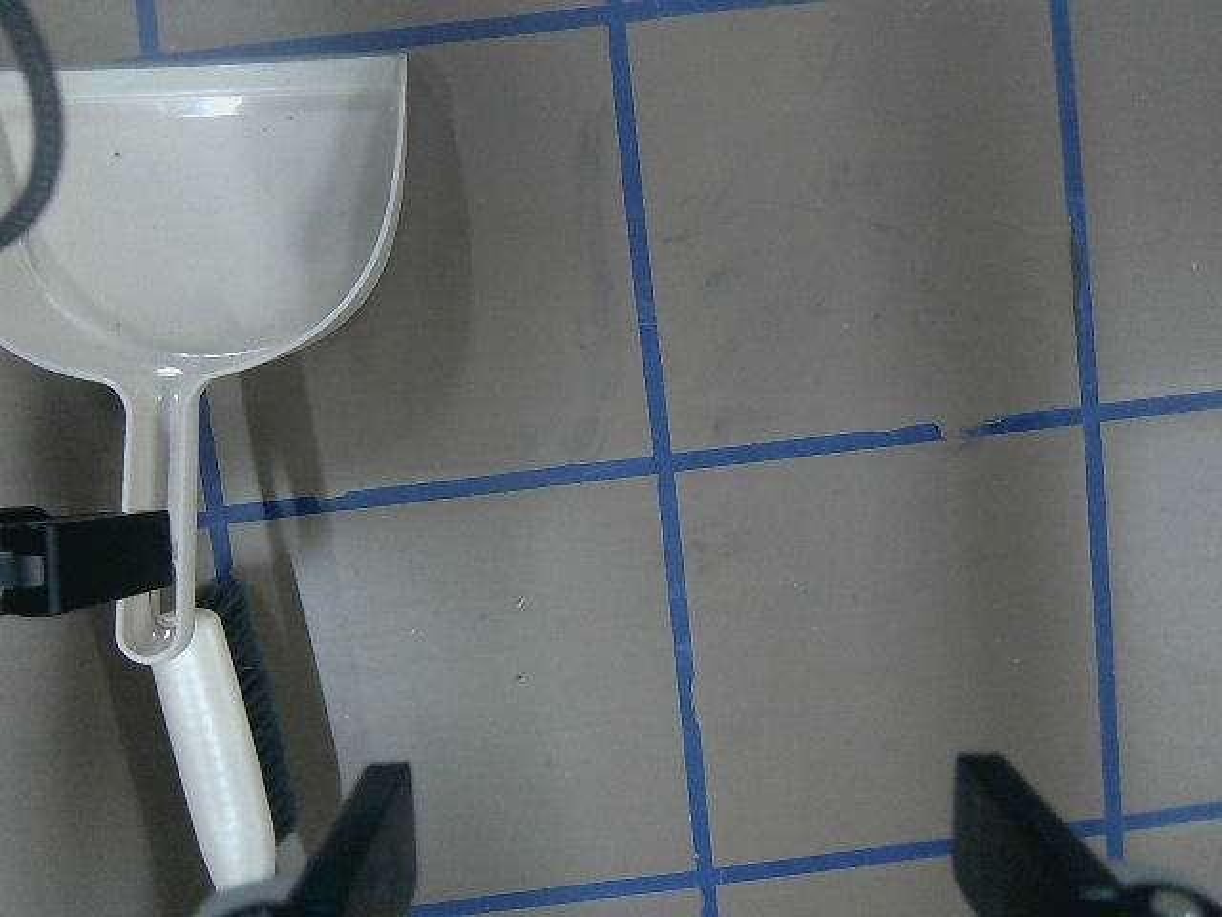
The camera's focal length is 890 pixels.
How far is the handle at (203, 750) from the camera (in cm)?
42.2
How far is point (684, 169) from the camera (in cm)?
47.0
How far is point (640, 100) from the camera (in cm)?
46.6
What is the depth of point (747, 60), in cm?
46.5
